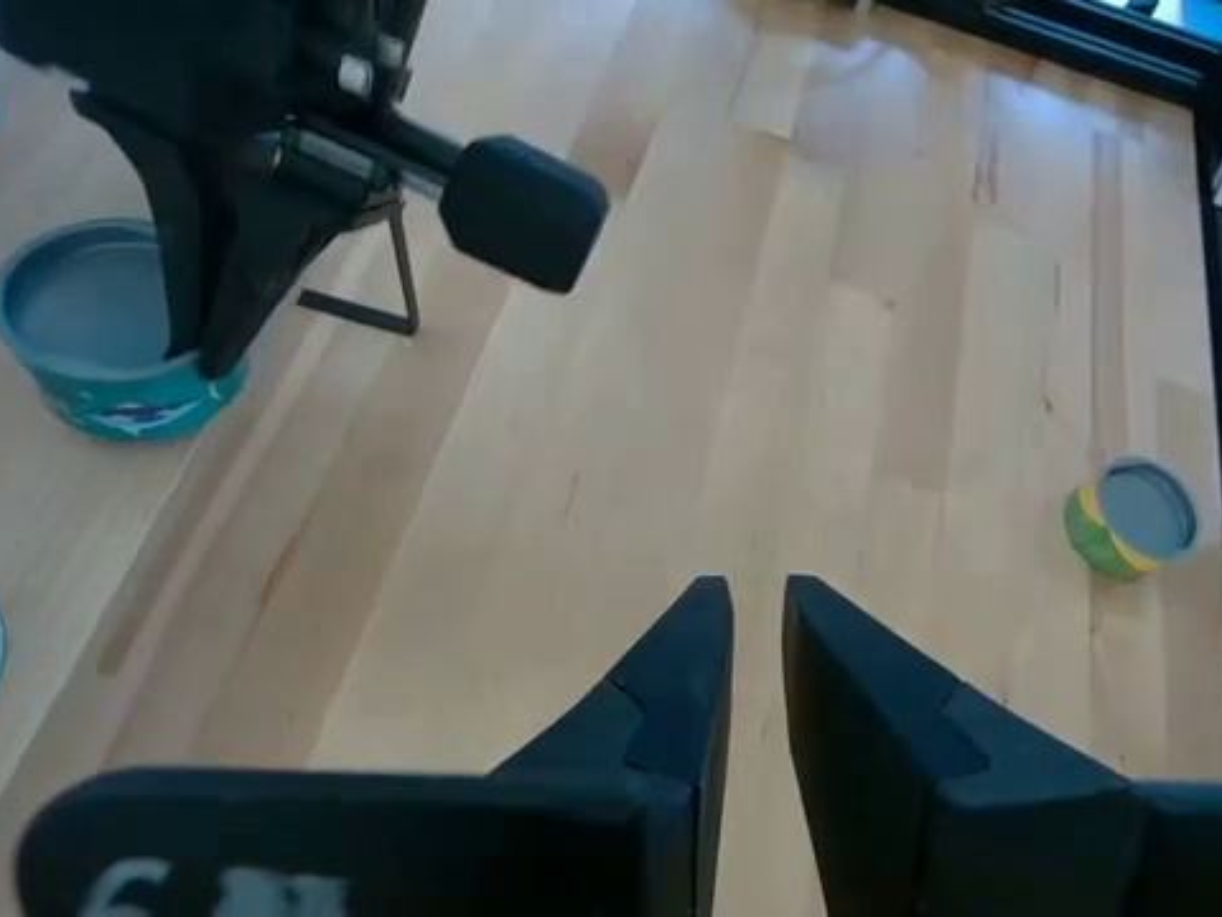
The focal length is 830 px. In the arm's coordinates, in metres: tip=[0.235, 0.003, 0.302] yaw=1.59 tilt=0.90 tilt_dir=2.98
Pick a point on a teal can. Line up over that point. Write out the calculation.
Teal can: pixel (108, 345)
Spot straight below the gripper: (552, 853)
Offset right in the image ≈ -0.159 m
Offset up in the image ≈ 0.120 m
Image right, in the arm's axes = (cos(yaw), sin(yaw)) = (cos(1.59), sin(1.59)) = (-0.019, 1.000)
Image up, in the arm's axes = (-sin(yaw), cos(yaw)) = (-1.000, -0.019)
Move = offset right × image right + offset up × image up = -0.159 × (-0.019, 1.000) + 0.120 × (-1.000, -0.019) = (-0.117, -0.161) m
Goal = tip + move = (0.235, 0.003) + (-0.117, -0.161) = (0.118, -0.158) m
Length of the move = √((-0.117)² + (-0.161)²) = 0.199 m
Lined up already (within 0.02 m)? 0.199 ≥ 0.02, so no
